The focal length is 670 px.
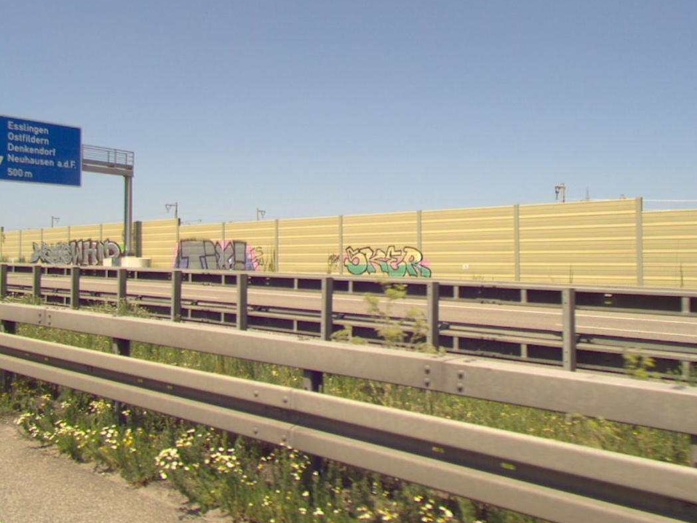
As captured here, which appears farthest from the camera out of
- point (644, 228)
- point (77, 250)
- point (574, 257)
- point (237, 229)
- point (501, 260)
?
point (77, 250)

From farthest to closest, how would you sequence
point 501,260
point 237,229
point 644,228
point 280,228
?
point 237,229
point 280,228
point 501,260
point 644,228

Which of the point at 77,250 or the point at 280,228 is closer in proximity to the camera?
the point at 280,228

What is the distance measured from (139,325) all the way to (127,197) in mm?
36870

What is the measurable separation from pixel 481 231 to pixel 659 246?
7.37 metres

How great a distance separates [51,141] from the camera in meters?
42.3

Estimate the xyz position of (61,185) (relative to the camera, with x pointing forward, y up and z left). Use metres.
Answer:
(42.87, 4.89, 18.92)

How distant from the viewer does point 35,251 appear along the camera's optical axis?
193ft

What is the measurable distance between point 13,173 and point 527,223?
3122 cm

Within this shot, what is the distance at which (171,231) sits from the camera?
1800 inches

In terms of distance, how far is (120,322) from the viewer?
43.0 ft

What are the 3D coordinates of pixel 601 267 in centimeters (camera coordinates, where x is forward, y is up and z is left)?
(2699, -23, -1004)

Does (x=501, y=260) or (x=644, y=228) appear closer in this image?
(x=644, y=228)

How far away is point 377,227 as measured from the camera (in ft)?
111

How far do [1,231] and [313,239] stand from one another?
43.0 m

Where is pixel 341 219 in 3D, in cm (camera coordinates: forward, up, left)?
(3542, 219, 41)

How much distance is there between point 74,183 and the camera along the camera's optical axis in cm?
4355

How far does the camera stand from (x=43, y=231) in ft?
189

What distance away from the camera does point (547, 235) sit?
1115 inches

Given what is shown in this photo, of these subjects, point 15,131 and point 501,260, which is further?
point 15,131

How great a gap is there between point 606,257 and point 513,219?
421 centimetres

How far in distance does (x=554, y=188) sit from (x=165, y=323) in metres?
37.7

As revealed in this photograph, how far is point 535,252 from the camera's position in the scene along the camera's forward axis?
28.7m
